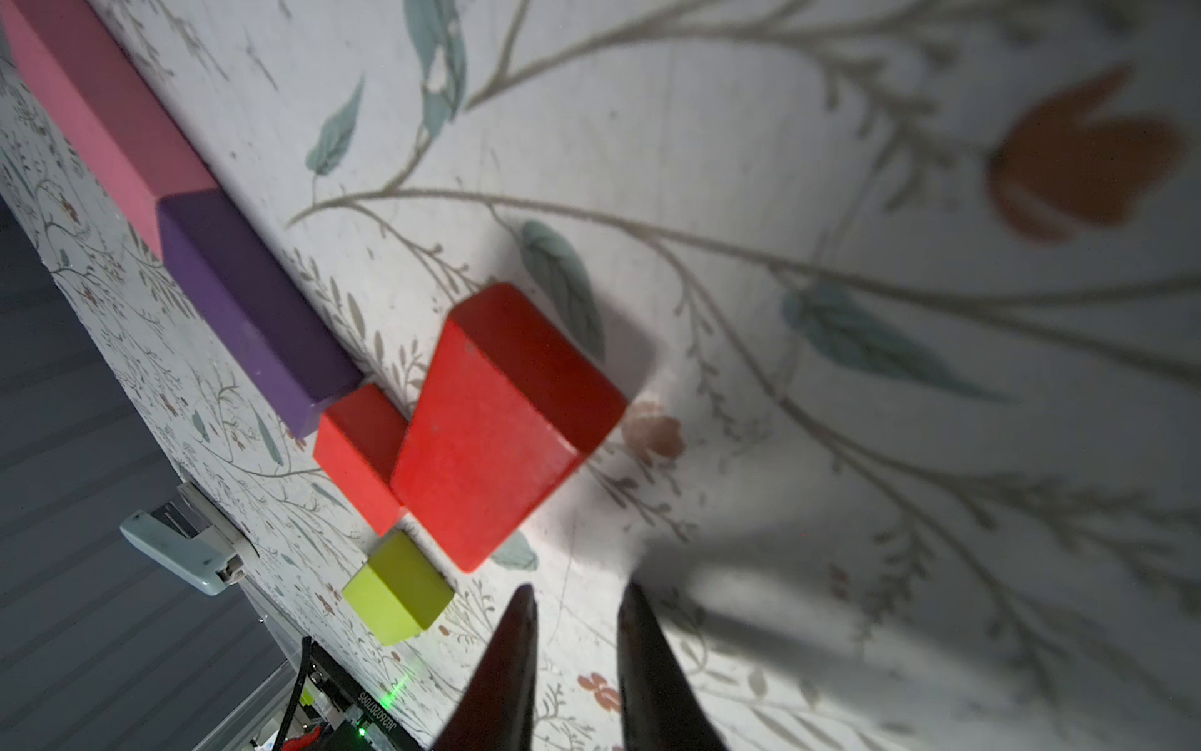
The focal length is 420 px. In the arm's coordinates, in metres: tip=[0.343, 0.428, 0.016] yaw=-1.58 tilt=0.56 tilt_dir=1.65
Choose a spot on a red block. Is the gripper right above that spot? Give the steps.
Red block: pixel (519, 408)
Where the gripper would land: (597, 586)
Gap right in the image ≈ -0.005 m
Gap up in the image ≈ 0.056 m
Image right, in the arm's axes = (cos(yaw), sin(yaw)) = (cos(-1.58), sin(-1.58)) = (-0.009, -1.000)
Image up, in the arm's axes = (-sin(yaw), cos(yaw)) = (1.000, -0.009)
Move = gap right × image right + gap up × image up = -0.005 × (-0.009, -1.000) + 0.056 × (1.000, -0.009) = (0.056, 0.004) m
Goal = tip + move = (0.343, 0.428) + (0.056, 0.004) = (0.399, 0.432) m
Distance to move = √(0.056² + 0.004²) = 0.056 m
Lined up (within 0.02 m)? 0.056 ≥ 0.02, so no
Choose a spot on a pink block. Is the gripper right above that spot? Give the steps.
Pink block: pixel (110, 131)
Where the gripper would land: (597, 586)
Gap right in the image ≈ -0.127 m
Gap up in the image ≈ 0.088 m
Image right, in the arm's axes = (cos(yaw), sin(yaw)) = (cos(-1.58), sin(-1.58)) = (-0.009, -1.000)
Image up, in the arm's axes = (-sin(yaw), cos(yaw)) = (1.000, -0.009)
Move = gap right × image right + gap up × image up = -0.127 × (-0.009, -1.000) + 0.088 × (1.000, -0.009) = (0.089, 0.126) m
Goal = tip + move = (0.343, 0.428) + (0.089, 0.126) = (0.432, 0.554) m
Distance to move = √(0.089² + 0.126²) = 0.154 m
Lined up (within 0.02 m)? 0.154 ≥ 0.02, so no
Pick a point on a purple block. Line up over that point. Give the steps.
Purple block: pixel (231, 277)
Where the gripper would land: (597, 586)
Gap right in the image ≈ -0.099 m
Gap up in the image ≈ 0.057 m
Image right, in the arm's axes = (cos(yaw), sin(yaw)) = (cos(-1.58), sin(-1.58)) = (-0.009, -1.000)
Image up, in the arm's axes = (-sin(yaw), cos(yaw)) = (1.000, -0.009)
Move = gap right × image right + gap up × image up = -0.099 × (-0.009, -1.000) + 0.057 × (1.000, -0.009) = (0.058, 0.098) m
Goal = tip + move = (0.343, 0.428) + (0.058, 0.098) = (0.401, 0.526) m
Distance to move = √(0.058² + 0.098²) = 0.114 m
Lined up before the move (within 0.02 m)? 0.114 ≥ 0.02, so no
